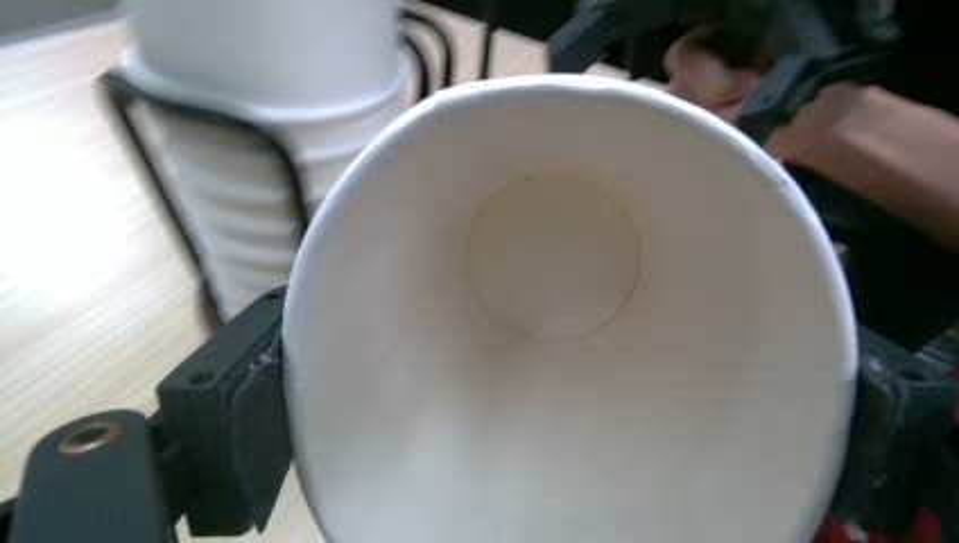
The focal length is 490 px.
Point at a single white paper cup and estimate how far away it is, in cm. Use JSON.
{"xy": [564, 317], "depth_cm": 12.7}
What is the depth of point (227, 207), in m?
0.164
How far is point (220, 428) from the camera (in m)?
0.062
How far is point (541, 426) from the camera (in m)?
0.107
